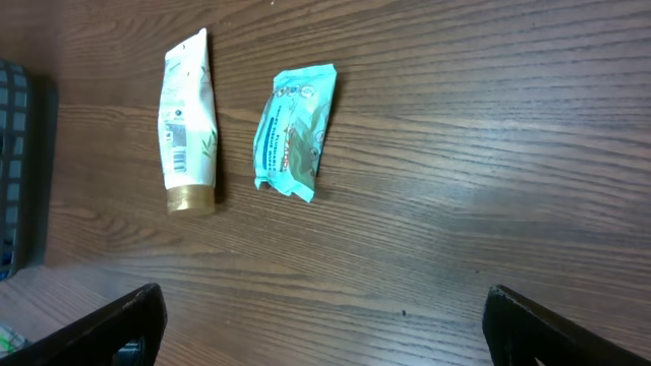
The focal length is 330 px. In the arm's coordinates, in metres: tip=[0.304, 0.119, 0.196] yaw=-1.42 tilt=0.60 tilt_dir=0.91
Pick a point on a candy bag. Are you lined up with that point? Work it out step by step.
Candy bag: pixel (288, 142)
Where the gripper would land if lowered vertically: (426, 221)
Error right in the picture ≈ -0.111 m
Error up in the picture ≈ 0.067 m
Picture right, in the arm's axes = (cos(yaw), sin(yaw)) = (cos(-1.42), sin(-1.42)) = (0.150, -0.989)
Picture up, in the arm's axes = (-sin(yaw), cos(yaw)) = (0.989, 0.150)
Move = error right · picture right + error up · picture up = -0.111 · (0.150, -0.989) + 0.067 · (0.989, 0.150) = (0.050, 0.120) m
Goal = tip + move = (0.304, 0.119) + (0.050, 0.120) = (0.354, 0.239) m
Distance to move = √(0.050² + 0.120²) = 0.130 m
Lined up (within 0.02 m)? 0.130 ≥ 0.02, so no
